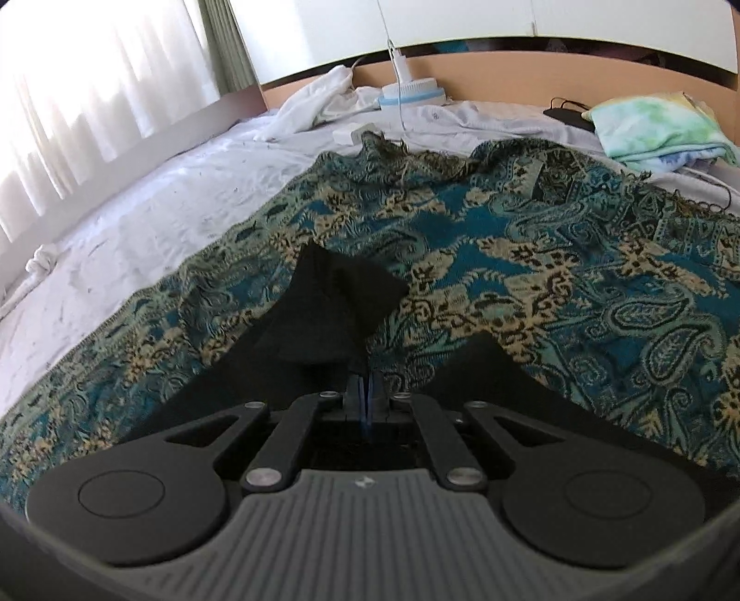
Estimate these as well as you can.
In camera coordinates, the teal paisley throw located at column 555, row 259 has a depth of 0.21 metres.
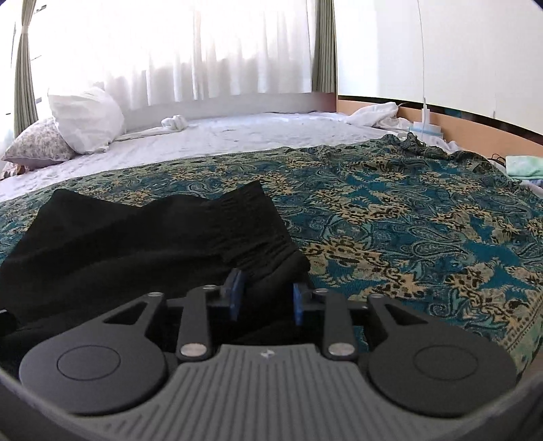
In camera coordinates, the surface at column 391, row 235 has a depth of 0.25 metres.
